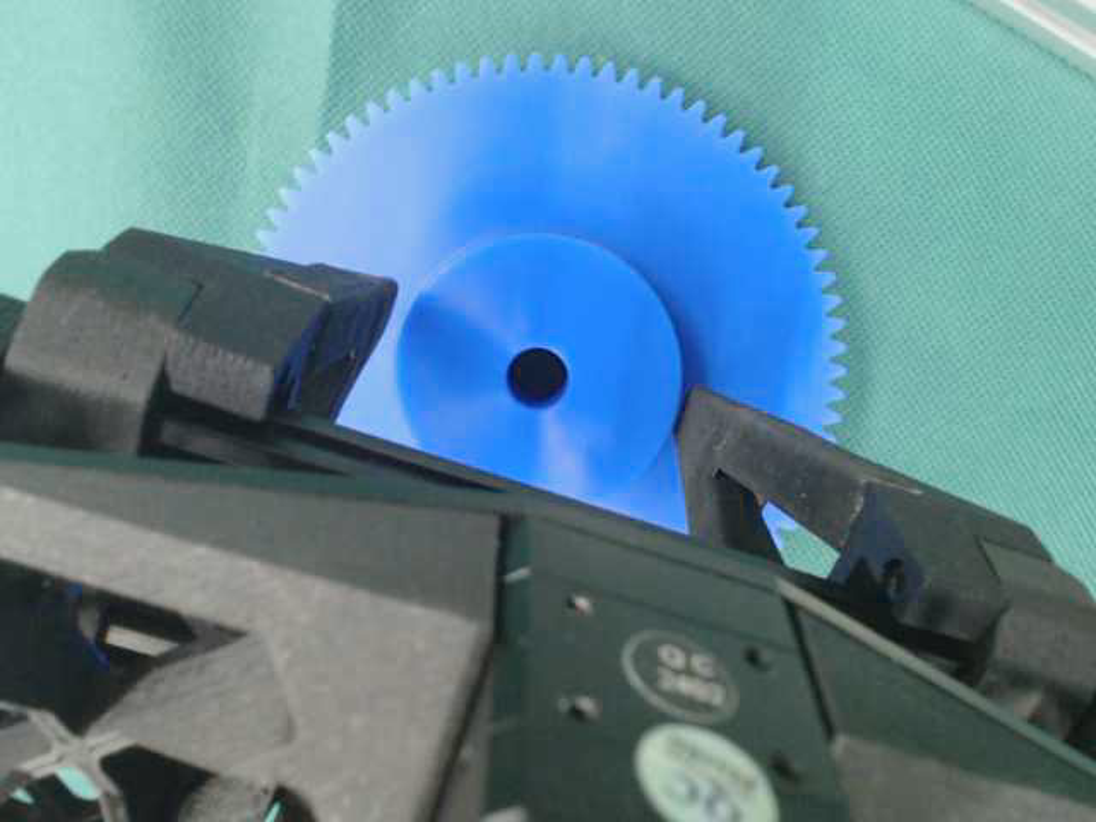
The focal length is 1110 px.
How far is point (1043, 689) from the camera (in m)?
0.12
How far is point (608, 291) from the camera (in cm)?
18.2
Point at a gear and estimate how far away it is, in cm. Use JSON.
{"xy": [579, 312], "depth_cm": 18.3}
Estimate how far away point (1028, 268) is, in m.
0.19
